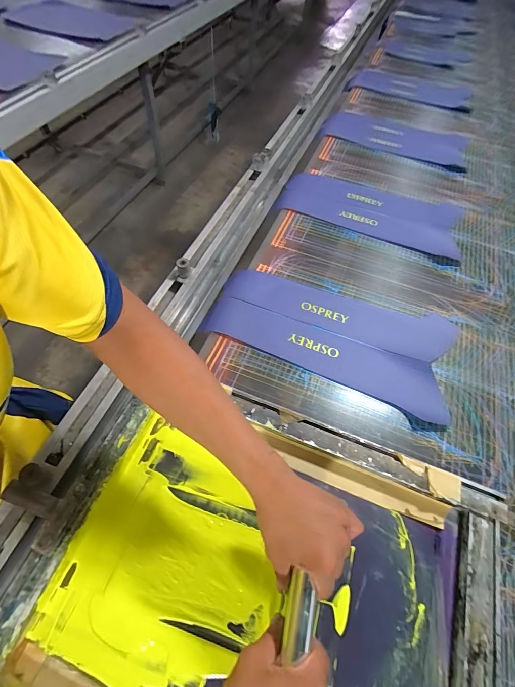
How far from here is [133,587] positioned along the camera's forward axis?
15.26 inches

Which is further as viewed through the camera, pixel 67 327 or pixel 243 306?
pixel 243 306

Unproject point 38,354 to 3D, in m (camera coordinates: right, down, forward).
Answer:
(-0.999, 0.050, 1.474)

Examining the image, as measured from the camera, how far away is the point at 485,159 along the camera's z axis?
3.206ft

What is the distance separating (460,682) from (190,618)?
0.300 meters

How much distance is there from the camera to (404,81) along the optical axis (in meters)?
1.349

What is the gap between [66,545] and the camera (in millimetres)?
387

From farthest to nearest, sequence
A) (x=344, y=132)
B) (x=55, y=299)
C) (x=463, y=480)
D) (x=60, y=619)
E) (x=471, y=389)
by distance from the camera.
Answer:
(x=344, y=132) → (x=471, y=389) → (x=463, y=480) → (x=60, y=619) → (x=55, y=299)

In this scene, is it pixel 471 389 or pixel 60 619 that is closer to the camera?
pixel 60 619

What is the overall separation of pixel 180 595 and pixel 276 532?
177 mm

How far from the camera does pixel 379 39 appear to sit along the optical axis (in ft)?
4.963

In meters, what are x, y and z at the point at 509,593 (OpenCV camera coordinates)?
(0.318, 0.315, 0.407)

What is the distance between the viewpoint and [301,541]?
304 mm

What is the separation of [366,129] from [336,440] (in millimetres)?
1059

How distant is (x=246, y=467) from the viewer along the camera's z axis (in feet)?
1.064

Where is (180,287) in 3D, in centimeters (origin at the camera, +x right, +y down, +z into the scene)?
(-14.8, -10.8, 62.5)

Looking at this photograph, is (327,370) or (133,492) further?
(327,370)

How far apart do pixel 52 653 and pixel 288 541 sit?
0.300 m

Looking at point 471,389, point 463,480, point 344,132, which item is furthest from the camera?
point 344,132

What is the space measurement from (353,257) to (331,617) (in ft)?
2.079

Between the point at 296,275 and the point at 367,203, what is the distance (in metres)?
0.337

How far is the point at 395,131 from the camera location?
1063mm

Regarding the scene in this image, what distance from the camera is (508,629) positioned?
1.273 ft
